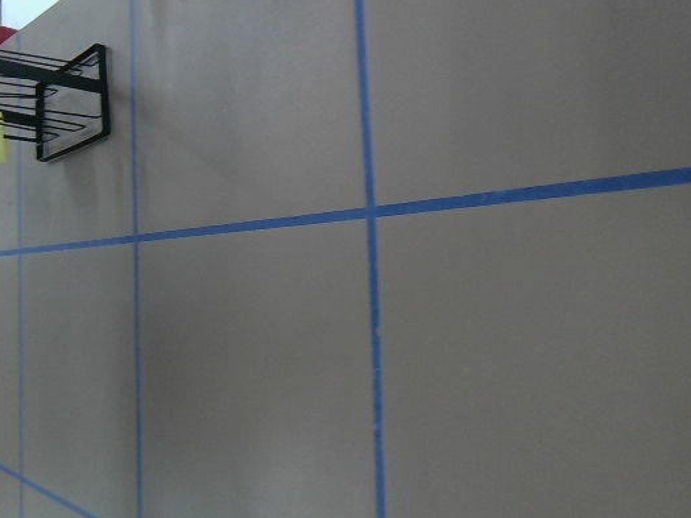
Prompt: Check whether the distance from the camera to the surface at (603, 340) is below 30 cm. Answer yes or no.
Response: No

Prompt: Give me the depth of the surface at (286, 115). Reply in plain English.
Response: Seen from the camera, the surface at (286, 115) lies at a depth of 60 cm.

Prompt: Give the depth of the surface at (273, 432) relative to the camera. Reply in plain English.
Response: Seen from the camera, the surface at (273, 432) lies at a depth of 61 cm.

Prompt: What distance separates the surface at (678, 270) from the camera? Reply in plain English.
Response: The surface at (678, 270) has a depth from the camera of 37 cm.

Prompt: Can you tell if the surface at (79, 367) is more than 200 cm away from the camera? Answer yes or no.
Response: No

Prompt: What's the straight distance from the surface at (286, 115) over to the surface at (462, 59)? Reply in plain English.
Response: distance from the surface at (286, 115) to the surface at (462, 59) is roughly 20 cm

